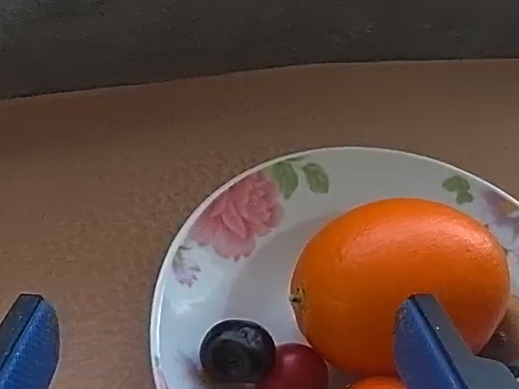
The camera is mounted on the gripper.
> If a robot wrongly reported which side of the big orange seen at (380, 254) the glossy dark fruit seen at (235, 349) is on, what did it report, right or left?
right
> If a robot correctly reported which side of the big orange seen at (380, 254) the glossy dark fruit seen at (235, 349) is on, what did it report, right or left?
left
